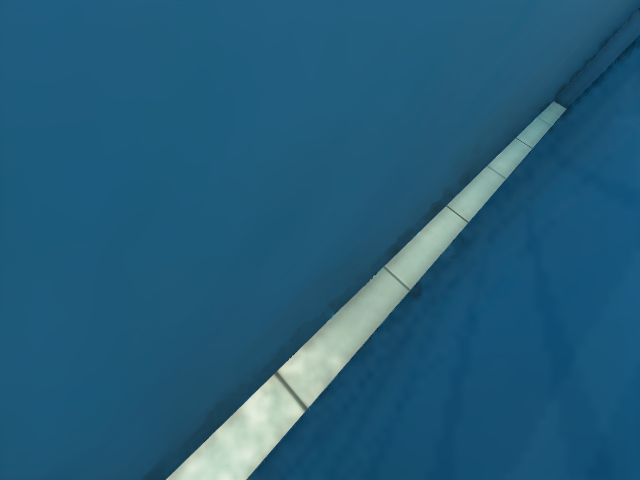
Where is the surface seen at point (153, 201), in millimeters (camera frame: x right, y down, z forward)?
(-41, -9, 70)

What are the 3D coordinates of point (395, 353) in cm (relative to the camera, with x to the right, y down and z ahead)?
(9.8, 14.8, 37.2)

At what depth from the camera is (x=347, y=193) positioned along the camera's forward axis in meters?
0.173

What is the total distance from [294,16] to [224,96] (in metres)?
0.023

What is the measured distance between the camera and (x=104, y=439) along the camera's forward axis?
0.531 feet

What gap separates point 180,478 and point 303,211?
0.727 meters

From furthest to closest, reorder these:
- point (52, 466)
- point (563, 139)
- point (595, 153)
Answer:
point (563, 139) → point (595, 153) → point (52, 466)

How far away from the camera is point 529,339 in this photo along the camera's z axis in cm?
14.0

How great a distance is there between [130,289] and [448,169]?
46.3 centimetres

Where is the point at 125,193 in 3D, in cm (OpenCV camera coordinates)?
(-4.3, -1.0, 6.3)

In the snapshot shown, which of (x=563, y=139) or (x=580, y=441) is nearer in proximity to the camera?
(x=580, y=441)

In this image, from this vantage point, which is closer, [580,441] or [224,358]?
[580,441]

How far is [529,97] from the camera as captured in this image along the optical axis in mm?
604

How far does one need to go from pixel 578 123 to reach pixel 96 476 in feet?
3.535

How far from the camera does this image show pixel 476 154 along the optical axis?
62.3 centimetres

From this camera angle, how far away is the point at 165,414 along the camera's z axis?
0.729 ft

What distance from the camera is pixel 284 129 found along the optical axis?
0.289 feet

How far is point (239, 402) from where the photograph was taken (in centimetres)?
60.1

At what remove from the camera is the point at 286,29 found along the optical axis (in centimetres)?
6.4

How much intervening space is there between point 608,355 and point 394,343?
362mm

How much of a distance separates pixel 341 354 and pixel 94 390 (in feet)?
2.466

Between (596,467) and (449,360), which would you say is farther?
(449,360)

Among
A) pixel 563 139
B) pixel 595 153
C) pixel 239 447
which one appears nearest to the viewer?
pixel 595 153
